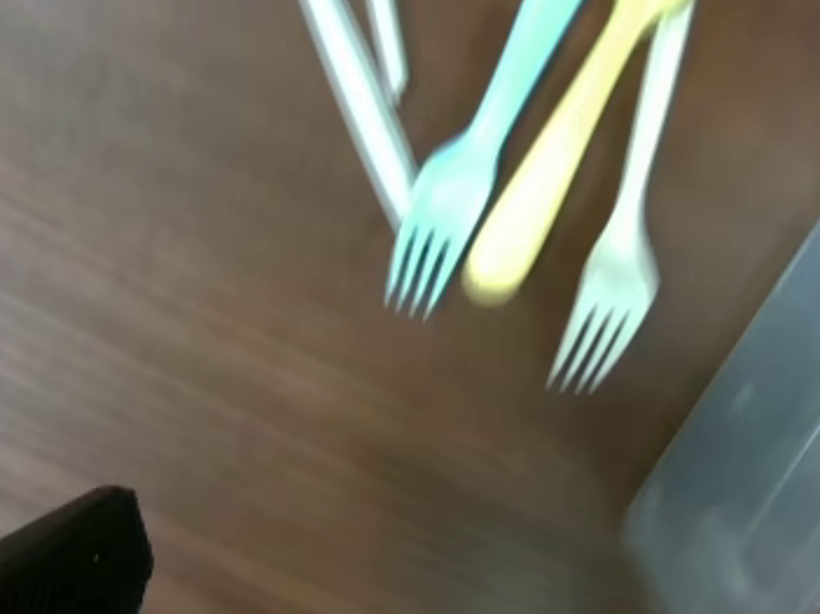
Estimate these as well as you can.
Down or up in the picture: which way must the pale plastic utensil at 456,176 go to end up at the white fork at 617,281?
Down.
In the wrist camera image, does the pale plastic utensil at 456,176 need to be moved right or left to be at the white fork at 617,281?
Right.
